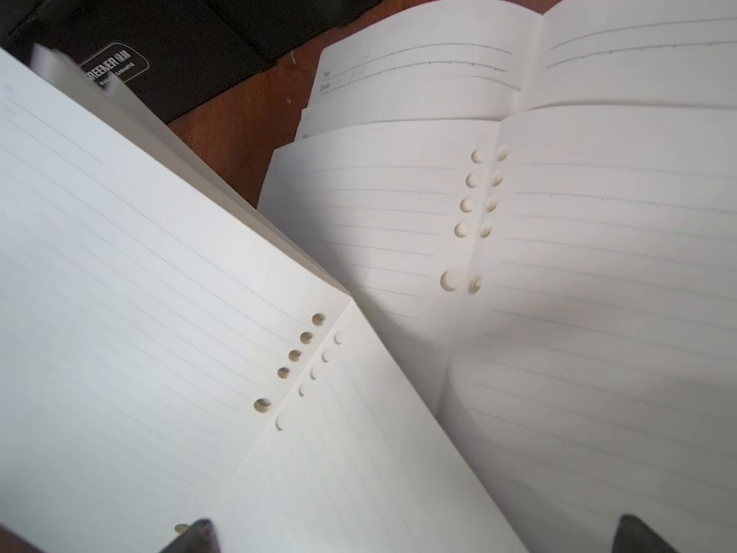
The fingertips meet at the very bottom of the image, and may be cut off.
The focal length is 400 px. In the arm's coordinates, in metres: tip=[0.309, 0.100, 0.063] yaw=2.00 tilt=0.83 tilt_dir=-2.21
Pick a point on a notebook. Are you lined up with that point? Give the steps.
Notebook: at (678, 299)
Spot straight below the gripper: (482, 508)
Gap right in the picture: about 0.064 m
Gap up in the picture: about 0.061 m
Picture right, in the arm's axes = (cos(yaw), sin(yaw)) = (cos(2.00), sin(2.00)) = (-0.416, 0.909)
Picture up, in the arm's axes = (-sin(yaw), cos(yaw)) = (-0.909, -0.416)
Move = gap right * picture right + gap up * picture up = 0.064 * (-0.416, 0.909) + 0.061 * (-0.909, -0.416) = (-0.082, 0.033) m
Goal = tip + move = (0.309, 0.100) + (-0.082, 0.033) = (0.227, 0.133) m
Distance to move = sqrt((-0.082)^2 + 0.033^2) = 0.088 m
Lined up (within 0.02 m)? 0.088 >= 0.02, so no
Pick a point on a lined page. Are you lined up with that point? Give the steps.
Lined page: at (728, 368)
Spot straight below the gripper: (482, 508)
Gap right in the picture: about 0.074 m
Gap up in the picture: about 0.041 m
Picture right, in the arm's axes = (cos(yaw), sin(yaw)) = (cos(2.00), sin(2.00)) = (-0.416, 0.909)
Picture up, in the arm's axes = (-sin(yaw), cos(yaw)) = (-0.909, -0.416)
Move = gap right * picture right + gap up * picture up = 0.074 * (-0.416, 0.909) + 0.041 * (-0.909, -0.416) = (-0.068, 0.050) m
Goal = tip + move = (0.309, 0.100) + (-0.068, 0.050) = (0.241, 0.150) m
Distance to move = sqrt((-0.068)^2 + 0.050^2) = 0.084 m
Lined up (within 0.02 m)? 0.084 >= 0.02, so no
